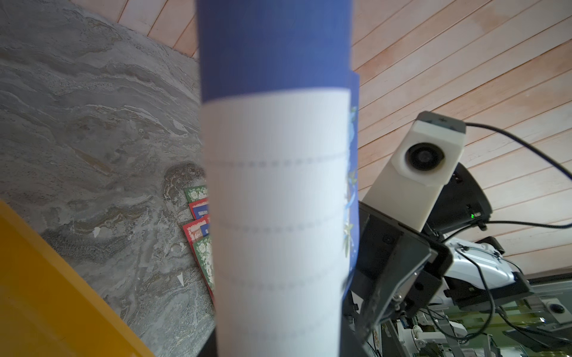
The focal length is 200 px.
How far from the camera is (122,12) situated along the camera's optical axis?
39.9 centimetres

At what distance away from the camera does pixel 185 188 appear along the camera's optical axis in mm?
384

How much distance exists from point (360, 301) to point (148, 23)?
630 mm

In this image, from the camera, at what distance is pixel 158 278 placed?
0.290 meters

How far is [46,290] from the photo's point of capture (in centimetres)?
17.3

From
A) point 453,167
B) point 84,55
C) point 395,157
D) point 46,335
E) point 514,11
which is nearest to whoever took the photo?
point 453,167

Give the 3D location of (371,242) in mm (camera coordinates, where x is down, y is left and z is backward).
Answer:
(42, -69, -152)

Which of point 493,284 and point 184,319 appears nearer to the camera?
point 184,319

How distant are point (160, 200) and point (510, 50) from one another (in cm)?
91.8

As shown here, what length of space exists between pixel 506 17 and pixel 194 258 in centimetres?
93.4

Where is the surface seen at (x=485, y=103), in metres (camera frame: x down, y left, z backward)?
(-0.214, -0.592, -0.577)

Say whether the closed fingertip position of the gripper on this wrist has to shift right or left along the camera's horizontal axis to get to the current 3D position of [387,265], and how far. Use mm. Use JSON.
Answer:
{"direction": "right", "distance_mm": 74}

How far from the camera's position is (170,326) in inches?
10.99

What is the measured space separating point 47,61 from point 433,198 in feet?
1.591

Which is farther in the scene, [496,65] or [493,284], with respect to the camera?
[496,65]

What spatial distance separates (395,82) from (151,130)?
70.5 cm

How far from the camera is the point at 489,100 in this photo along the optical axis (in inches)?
22.53

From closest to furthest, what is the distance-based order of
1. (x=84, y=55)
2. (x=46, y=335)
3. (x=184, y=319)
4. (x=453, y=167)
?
(x=453, y=167)
(x=46, y=335)
(x=184, y=319)
(x=84, y=55)

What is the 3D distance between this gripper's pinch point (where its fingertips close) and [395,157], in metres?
0.119

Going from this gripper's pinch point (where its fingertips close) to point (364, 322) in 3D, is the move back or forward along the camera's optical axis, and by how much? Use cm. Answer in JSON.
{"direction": "back", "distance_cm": 2.4}

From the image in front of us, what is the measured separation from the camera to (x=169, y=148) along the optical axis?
1.273 ft

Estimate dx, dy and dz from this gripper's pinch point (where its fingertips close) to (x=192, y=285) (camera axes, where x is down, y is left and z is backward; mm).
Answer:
(105, 144, -229)

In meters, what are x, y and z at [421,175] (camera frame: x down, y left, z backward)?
(-0.005, -0.097, -0.138)

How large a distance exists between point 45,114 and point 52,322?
233mm

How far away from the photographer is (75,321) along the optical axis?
0.598 ft

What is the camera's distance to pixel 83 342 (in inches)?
7.45
